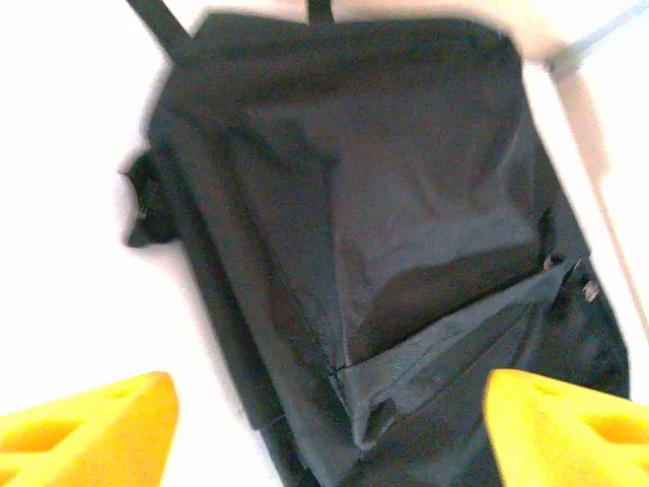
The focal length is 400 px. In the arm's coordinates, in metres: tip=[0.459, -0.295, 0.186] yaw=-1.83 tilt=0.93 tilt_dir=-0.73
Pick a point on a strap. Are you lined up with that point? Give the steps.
Strap: at (172, 25)
Going straight down, the gripper lands at: (185, 389)
Gap right in the picture ≈ -0.038 m
Gap up in the picture ≈ 0.248 m
Picture right, in the arm's axes = (cos(yaw), sin(yaw)) = (cos(-1.83), sin(-1.83)) = (-0.256, -0.967)
Picture up, in the arm's axes = (-sin(yaw), cos(yaw)) = (0.967, -0.256)
Move = gap right × picture right + gap up × picture up = -0.038 × (-0.256, -0.967) + 0.248 × (0.967, -0.256) = (0.250, -0.027) m
Goal = tip + move = (0.459, -0.295) + (0.250, -0.027) = (0.709, -0.322) m
Distance to move = √(0.250² + (-0.027)²) = 0.251 m
Lined up (within 0.02 m)? 0.251 ≥ 0.02, so no
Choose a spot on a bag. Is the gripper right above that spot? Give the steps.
Bag: at (350, 178)
Going straight down, the gripper lands at: (185, 389)
Gap right in the picture ≈ 0.047 m
Gap up in the picture ≈ 0.097 m
Picture right, in the arm's axes = (cos(yaw), sin(yaw)) = (cos(-1.83), sin(-1.83)) = (-0.256, -0.967)
Picture up, in the arm's axes = (-sin(yaw), cos(yaw)) = (0.967, -0.256)
Move = gap right × picture right + gap up × picture up = 0.047 × (-0.256, -0.967) + 0.097 × (0.967, -0.256) = (0.082, -0.070) m
Goal = tip + move = (0.459, -0.295) + (0.082, -0.070) = (0.541, -0.365) m
Distance to move = √(0.082² + (-0.070)²) = 0.108 m
Lined up (within 0.02 m)? 0.108 ≥ 0.02, so no
